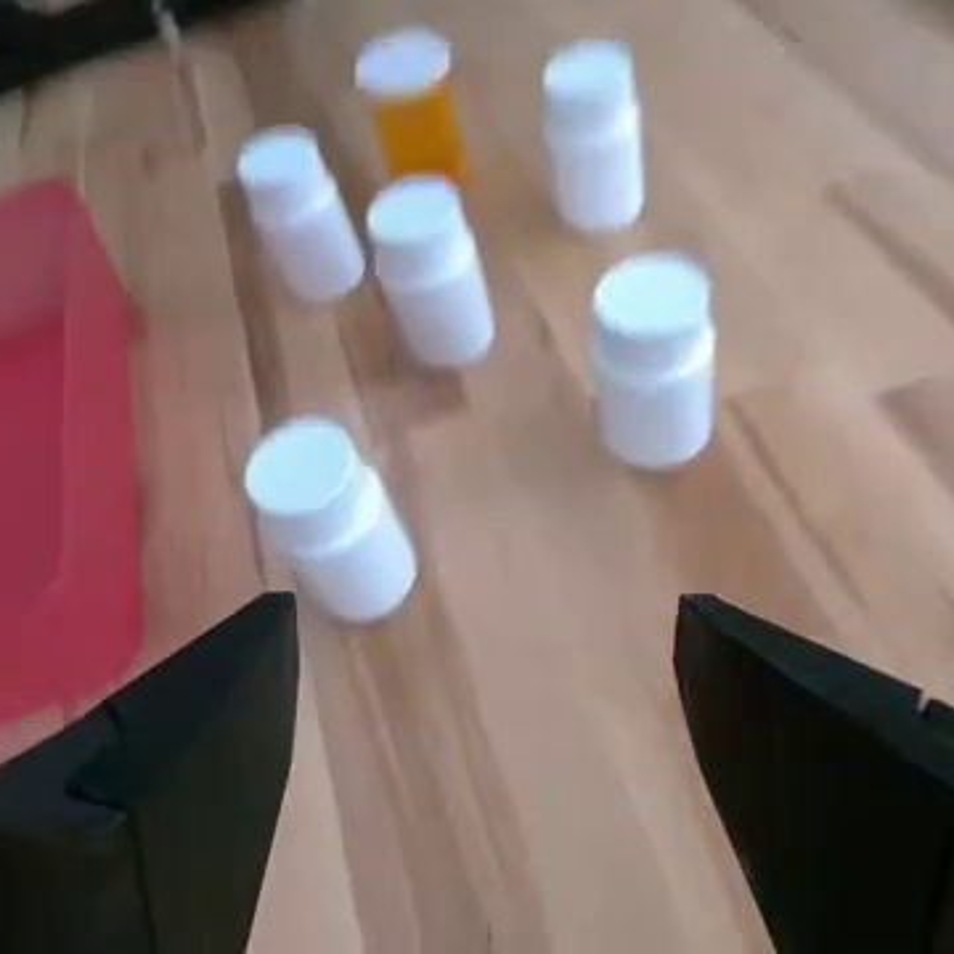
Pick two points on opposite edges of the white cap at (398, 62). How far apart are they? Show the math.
Physical size ≈ 4.4 cm
Edge pixels: (359, 62), (449, 62)
Size in pixels = 449 − 359 = 90 px
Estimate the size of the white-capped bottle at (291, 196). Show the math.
Physical size ≈ 7.8 cm
Edge pixels: (262, 134), (338, 295)
Size in pixels = √((338 − 262)² + (295 − 134)²) = 178 px
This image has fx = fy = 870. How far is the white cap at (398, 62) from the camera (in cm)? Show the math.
Distance = focal length × physical size ÷ size in pixels = 870 × 4.4 ÷ 90 = 42.5 cm
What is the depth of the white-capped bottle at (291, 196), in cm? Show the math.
Distance = focal length × physical size ÷ size in pixels = 870 × 7.8 ÷ 178 = 38.1 cm
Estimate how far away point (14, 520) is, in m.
0.382
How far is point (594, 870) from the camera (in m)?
0.244
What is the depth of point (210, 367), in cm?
40.9
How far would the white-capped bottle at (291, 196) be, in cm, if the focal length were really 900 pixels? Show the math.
Distance = focal length × physical size ÷ size in pixels = 900 × 7.8 ÷ 178 = 39.4 cm
